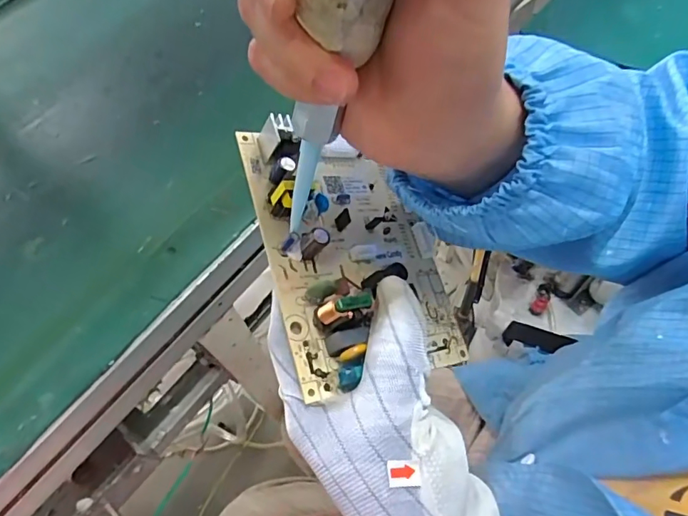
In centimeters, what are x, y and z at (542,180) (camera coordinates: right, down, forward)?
(7.8, -3.0, 19.1)

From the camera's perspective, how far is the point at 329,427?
8.14 inches

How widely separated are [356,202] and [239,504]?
17.23 inches

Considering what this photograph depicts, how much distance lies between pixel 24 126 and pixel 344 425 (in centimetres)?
44.7

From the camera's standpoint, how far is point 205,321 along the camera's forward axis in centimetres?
39.6

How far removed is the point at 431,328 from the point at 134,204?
0.277 meters

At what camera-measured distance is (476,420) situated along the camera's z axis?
0.501m

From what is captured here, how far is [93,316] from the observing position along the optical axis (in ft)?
1.152

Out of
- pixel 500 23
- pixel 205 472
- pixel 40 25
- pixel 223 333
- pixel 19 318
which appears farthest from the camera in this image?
pixel 205 472

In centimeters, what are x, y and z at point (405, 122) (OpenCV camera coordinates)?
(2.1, -4.7, 17.1)

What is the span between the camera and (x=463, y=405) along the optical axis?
1.739 feet

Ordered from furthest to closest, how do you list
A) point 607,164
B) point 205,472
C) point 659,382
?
point 205,472, point 659,382, point 607,164

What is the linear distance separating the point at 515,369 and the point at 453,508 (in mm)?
364

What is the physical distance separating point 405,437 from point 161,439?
340mm

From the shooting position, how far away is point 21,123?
1.546ft

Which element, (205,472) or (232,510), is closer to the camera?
(232,510)

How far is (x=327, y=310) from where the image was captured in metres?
0.217

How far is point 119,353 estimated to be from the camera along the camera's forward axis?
33.4 cm

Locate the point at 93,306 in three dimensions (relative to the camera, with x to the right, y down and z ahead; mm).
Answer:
(-182, 35, 356)

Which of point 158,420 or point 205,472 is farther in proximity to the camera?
point 205,472

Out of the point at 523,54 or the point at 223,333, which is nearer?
the point at 523,54

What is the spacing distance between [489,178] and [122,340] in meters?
0.265

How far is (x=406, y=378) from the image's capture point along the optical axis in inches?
7.86
